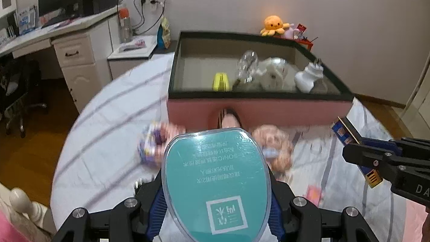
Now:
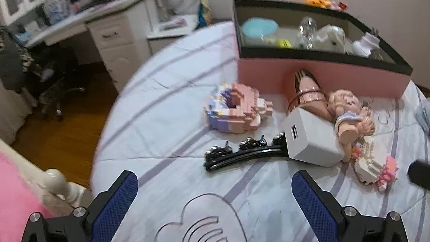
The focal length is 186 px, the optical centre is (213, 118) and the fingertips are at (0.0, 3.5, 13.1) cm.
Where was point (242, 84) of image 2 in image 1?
[170, 123]
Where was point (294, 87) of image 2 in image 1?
[217, 125]
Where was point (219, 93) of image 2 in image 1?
[150, 131]
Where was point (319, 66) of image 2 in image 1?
[246, 104]
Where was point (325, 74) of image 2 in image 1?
[252, 110]
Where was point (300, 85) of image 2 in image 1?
[222, 123]
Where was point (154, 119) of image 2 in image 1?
[98, 152]
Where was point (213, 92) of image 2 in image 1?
[145, 131]
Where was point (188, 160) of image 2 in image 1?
[122, 189]
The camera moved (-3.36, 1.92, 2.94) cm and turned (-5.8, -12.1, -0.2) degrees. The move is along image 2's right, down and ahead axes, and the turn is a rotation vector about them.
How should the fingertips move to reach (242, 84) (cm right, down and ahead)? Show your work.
Match in image 1: (170, 123)
Lens distortion: small
With the camera's turn undone = (170, 123) rotated by (5.8, 12.1, 0.2) degrees = (210, 104)
Parallax in x = 210 − 242 = -32 px
Pixels from centre = 210 − 213 = -3 px
Depth = (focal length × move right − pixels from centre × move ahead) / parallax = (186 × (-3.36) − (-3) × 2.94) / (-32) = (-624.96 − (-8.82)) / (-32) = -616.14 / (-32) = 19.3 cm
Right of the camera = (x − centre x) × depth / focal length = (242 − 213) × 19.3 / 186 = 3.0 cm
Down from the camera = (y − centre y) × depth / focal length = (84 − 118) × 19.3 / 186 = -3.5 cm
Offset = (right, down, depth) − fingertips = (3.0, -3.5, 19.3) − (0.0, 3.5, 13.1) = (3.0, -7.0, 6.2) cm
Between the fingers? no
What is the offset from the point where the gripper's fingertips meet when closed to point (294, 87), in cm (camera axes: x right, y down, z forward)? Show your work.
Match in image 1: (217, 125)
Lens distortion: too large to triangulate
Estimated depth ≈ 16.9 cm
Right of the camera ≈ 8.0 cm
Down from the camera ≈ -3.0 cm
Offset = (right, down, depth) − fingertips = (8.0, -3.0, 16.9) − (0.0, 3.5, 13.1) = (8.0, -6.5, 3.8) cm
Between the fingers? no
